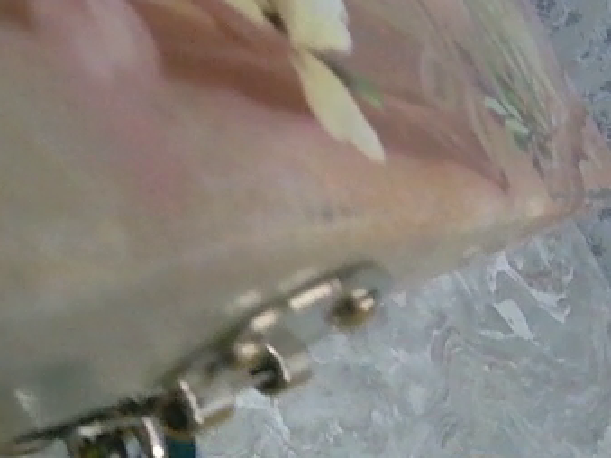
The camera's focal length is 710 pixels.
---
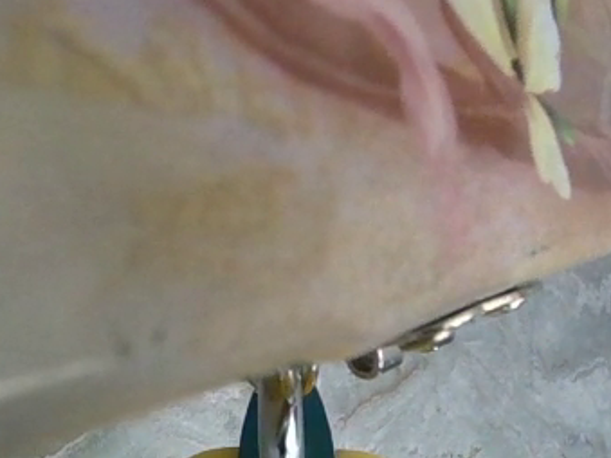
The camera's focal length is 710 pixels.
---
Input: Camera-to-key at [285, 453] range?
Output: 2.9 inches
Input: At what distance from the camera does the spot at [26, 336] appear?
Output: 1.7 inches
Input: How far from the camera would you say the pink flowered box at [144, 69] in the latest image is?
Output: 2.0 inches
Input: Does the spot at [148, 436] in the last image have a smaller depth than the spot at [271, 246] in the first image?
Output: no
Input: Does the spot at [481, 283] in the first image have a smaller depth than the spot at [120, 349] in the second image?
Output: no
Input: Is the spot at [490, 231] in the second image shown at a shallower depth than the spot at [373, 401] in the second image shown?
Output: yes
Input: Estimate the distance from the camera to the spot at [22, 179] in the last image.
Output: 1.7 inches
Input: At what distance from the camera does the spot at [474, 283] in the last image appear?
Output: 3.2 inches
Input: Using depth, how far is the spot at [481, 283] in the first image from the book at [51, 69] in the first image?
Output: 11.3 inches
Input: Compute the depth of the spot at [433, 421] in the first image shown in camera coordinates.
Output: 9.0 inches
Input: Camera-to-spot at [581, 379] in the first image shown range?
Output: 15.0 inches
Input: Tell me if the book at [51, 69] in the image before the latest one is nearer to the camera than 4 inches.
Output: yes
